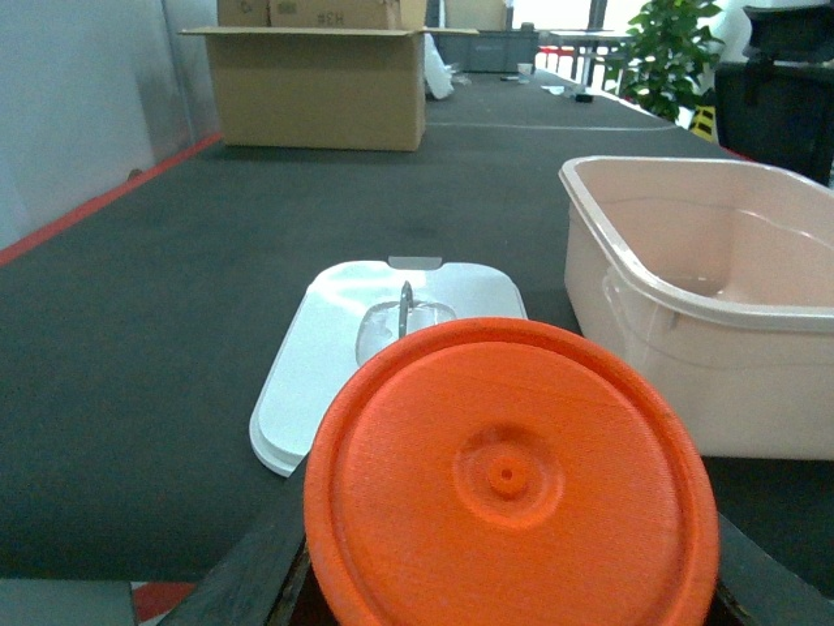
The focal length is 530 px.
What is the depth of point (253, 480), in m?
0.371
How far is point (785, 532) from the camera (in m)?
0.342
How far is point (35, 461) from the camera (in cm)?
38.2
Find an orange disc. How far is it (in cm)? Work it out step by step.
Position in the image: (502, 476)
Edge pixels: (308, 472), (704, 472)
Size in the image = 704 - 308 = 396 px
Physical size ≈ 4.9 cm
Depth = focal length × physical size / size in the image = 530 × 4.9 / 396 = 6.6 cm
